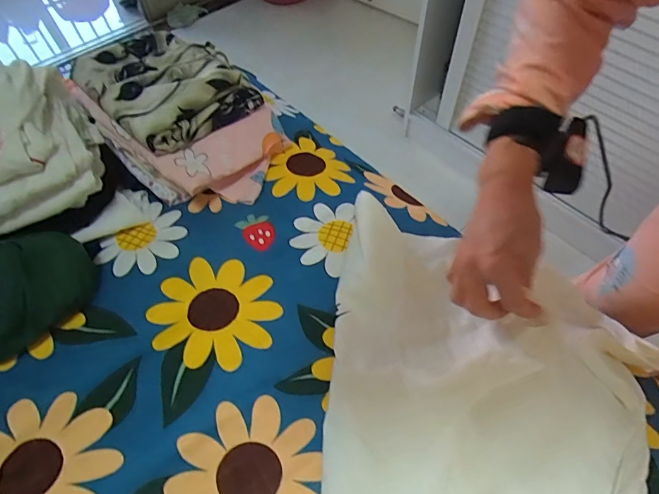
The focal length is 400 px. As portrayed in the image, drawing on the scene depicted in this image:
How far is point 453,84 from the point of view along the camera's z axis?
1.167 meters

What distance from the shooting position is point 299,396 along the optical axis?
446mm

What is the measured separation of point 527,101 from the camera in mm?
364

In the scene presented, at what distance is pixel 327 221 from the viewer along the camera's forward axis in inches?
23.01

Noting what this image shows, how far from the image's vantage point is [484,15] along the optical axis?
100.5 centimetres

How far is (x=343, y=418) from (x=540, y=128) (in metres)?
0.333

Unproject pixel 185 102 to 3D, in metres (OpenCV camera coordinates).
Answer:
(-0.195, -0.196, 0.547)

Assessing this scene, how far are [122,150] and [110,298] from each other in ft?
0.742

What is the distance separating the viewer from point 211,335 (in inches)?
19.14

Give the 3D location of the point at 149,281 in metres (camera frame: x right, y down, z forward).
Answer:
(-0.241, 0.047, 0.540)

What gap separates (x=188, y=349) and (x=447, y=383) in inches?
11.67

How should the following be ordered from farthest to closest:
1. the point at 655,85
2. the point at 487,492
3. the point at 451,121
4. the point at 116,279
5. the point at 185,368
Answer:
1. the point at 451,121
2. the point at 655,85
3. the point at 116,279
4. the point at 185,368
5. the point at 487,492

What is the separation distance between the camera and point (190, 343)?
485 mm

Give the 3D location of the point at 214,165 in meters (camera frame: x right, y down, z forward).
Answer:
(-0.160, -0.113, 0.562)

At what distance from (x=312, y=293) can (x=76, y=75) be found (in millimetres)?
481

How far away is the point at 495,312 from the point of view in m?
0.395

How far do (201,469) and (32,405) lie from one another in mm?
216

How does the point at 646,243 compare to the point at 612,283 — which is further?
the point at 612,283

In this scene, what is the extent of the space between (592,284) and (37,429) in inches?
29.91

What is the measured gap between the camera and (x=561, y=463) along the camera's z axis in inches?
15.76

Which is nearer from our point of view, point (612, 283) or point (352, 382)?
point (352, 382)

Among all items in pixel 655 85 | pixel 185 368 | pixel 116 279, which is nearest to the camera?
pixel 185 368

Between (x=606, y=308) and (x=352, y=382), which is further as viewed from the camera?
(x=606, y=308)
